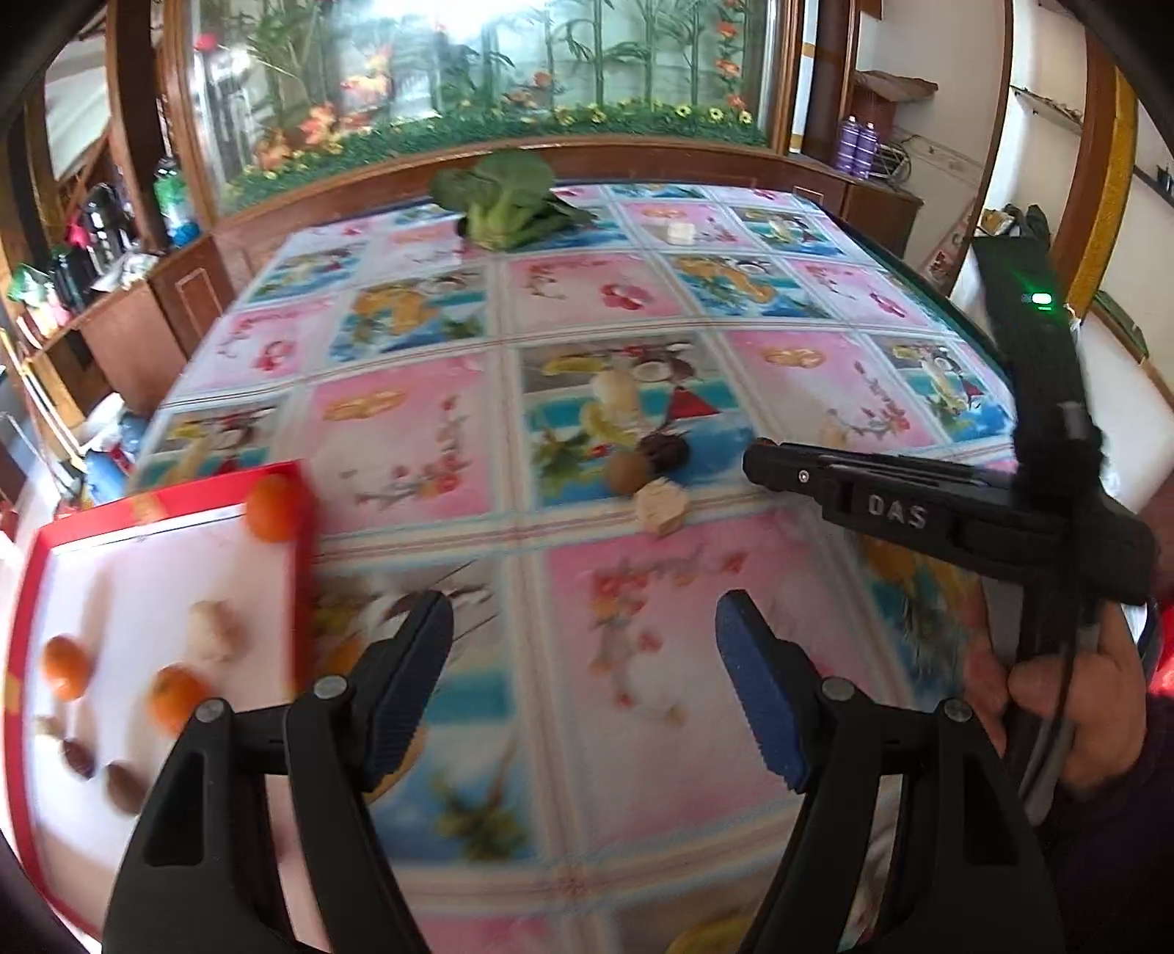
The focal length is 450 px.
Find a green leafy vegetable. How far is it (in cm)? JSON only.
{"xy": [506, 199], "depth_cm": 35.6}
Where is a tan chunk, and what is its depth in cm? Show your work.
Pixel: (661, 508)
Edge pixels: (637, 519), (687, 494)
Size in pixels = √((687 - 637)² + (519 - 494)²) = 56 px
Actual size ≈ 2.5 cm
Depth = focal length · actual size / size in pixels = 450 · 2.5 / 56 = 20.1 cm
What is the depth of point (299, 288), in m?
0.369
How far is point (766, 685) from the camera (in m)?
0.077
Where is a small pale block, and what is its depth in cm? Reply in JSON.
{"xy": [678, 232], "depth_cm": 39.2}
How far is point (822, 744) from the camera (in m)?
0.060
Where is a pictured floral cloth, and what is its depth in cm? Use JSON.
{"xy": [806, 293], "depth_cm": 35.5}
